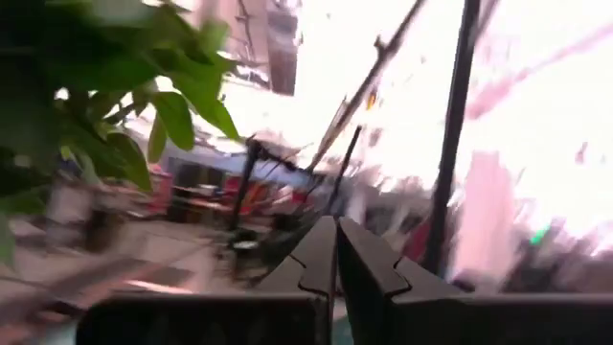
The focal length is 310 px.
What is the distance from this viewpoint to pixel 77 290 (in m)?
2.887

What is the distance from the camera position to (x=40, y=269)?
3.174m

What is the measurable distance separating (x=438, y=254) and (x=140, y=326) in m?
0.848

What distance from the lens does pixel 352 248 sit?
82mm

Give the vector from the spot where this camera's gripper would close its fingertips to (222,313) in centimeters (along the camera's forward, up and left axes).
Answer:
(-7.6, 0.4, 2.0)

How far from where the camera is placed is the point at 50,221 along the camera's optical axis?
405.1cm

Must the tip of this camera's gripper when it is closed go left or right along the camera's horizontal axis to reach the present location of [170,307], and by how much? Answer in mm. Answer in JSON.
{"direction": "left", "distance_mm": 25}

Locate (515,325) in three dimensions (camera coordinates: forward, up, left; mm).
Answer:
(35, -17, -24)

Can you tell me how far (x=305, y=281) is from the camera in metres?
0.062

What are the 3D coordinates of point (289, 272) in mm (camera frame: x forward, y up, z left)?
(66, -21, 4)

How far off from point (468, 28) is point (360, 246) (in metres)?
1.018

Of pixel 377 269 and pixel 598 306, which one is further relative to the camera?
pixel 377 269

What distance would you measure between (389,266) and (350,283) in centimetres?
2.1

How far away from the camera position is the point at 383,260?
7.2 centimetres

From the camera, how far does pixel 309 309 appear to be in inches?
1.32

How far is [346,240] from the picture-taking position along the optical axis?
8.8cm

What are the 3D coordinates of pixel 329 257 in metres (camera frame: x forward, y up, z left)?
(0.073, -0.019, -0.005)

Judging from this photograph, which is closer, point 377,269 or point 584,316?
point 584,316

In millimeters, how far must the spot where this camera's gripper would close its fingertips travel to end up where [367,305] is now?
40

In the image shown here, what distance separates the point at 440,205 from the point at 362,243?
80.1 cm

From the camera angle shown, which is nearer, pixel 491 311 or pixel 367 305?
pixel 491 311

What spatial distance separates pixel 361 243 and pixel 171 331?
0.183 feet

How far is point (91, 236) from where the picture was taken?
425.0cm

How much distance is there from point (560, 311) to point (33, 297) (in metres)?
3.614
